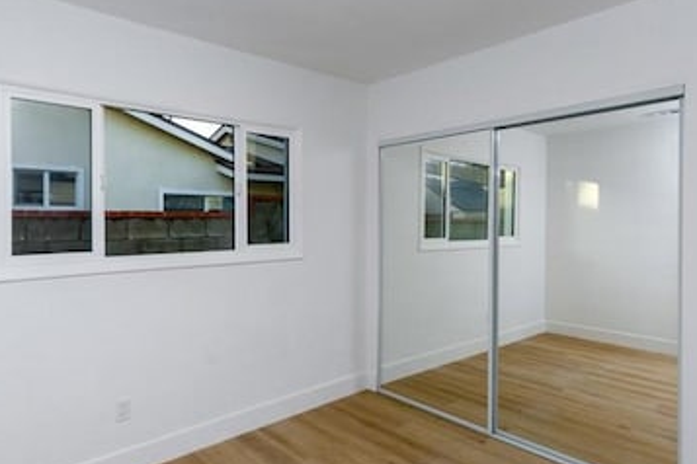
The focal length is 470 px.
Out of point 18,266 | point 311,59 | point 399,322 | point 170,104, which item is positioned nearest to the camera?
point 18,266

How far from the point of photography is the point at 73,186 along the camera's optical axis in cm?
228

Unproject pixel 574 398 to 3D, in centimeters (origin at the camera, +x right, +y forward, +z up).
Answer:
(155, 350, -120)

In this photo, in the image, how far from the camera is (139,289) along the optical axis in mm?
2491

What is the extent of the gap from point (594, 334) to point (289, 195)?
2.50 meters

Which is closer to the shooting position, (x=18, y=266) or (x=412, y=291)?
(x=18, y=266)

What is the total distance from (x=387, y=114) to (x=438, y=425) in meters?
2.32

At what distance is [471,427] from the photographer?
10.6 ft

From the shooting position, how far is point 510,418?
328cm

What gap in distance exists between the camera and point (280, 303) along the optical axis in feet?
10.6

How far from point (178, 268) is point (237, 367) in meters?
0.78

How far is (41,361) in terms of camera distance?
209 centimetres

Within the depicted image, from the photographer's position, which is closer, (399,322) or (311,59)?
(311,59)

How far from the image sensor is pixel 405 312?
13.0 ft

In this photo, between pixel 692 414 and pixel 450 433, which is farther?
pixel 450 433

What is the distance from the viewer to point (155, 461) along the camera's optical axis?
2476 mm

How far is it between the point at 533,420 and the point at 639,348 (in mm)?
856

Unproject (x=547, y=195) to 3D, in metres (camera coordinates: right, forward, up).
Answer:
(1.45, 3.82, 0.25)

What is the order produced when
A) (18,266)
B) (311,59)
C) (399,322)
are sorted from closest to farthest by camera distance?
(18,266) → (311,59) → (399,322)

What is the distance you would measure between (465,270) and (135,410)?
8.26 ft

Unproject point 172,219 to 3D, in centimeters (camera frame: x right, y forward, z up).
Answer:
(-107, 271, 7)

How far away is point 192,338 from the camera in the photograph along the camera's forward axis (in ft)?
8.91

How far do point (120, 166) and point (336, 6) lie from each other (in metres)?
1.42
